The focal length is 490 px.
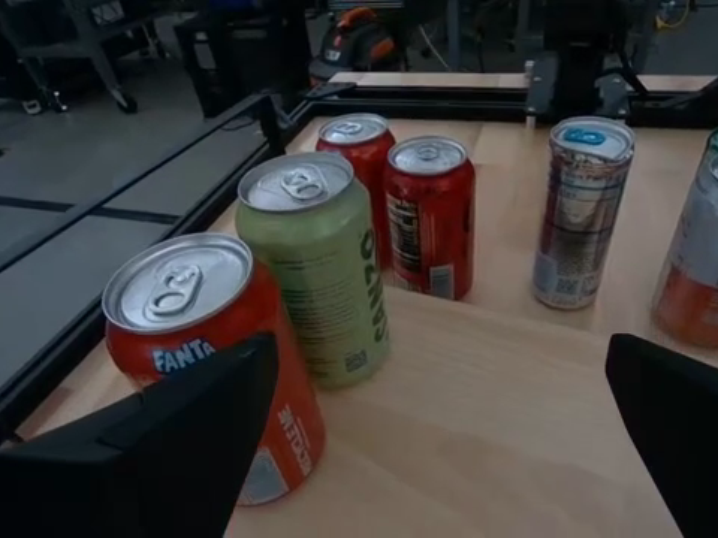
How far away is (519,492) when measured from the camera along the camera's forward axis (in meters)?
0.226

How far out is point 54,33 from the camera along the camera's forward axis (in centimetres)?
324.9

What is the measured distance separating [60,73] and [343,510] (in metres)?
3.954

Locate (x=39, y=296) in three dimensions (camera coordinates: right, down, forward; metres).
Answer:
(-1.167, 0.102, 1.882)

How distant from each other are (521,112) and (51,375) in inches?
22.76

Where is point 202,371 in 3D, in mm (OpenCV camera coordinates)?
(-26, 17, 85)

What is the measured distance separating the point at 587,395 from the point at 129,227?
2.232 meters

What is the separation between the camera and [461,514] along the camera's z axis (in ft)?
0.731

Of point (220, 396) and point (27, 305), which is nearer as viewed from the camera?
point (220, 396)

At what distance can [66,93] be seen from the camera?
3.437 m

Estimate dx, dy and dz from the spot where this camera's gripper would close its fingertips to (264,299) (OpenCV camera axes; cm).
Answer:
(-5.6, -0.9, 7.9)

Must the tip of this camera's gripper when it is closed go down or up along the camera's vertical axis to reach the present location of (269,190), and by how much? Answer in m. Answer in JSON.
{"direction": "up", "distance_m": 0.056}

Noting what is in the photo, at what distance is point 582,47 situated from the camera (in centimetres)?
54.7

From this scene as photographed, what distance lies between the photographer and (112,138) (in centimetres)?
293.8

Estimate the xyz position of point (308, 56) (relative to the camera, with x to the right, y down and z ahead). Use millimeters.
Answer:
(-285, -1243, 2868)

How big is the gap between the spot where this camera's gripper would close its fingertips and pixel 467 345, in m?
0.199

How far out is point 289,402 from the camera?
211 millimetres

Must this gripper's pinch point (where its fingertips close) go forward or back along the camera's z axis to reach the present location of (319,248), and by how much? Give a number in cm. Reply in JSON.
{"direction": "forward", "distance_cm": 11.2}

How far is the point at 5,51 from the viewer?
3.282m

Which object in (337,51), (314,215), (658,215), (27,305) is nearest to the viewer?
(314,215)

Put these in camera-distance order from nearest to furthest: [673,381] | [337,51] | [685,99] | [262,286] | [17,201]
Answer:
1. [673,381]
2. [262,286]
3. [685,99]
4. [337,51]
5. [17,201]

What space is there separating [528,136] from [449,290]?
1.072 ft

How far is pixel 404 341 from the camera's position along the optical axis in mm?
310

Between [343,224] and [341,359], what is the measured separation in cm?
8.4

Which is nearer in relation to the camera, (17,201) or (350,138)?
(350,138)

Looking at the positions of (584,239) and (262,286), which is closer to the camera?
(262,286)

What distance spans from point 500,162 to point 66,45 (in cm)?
351.9
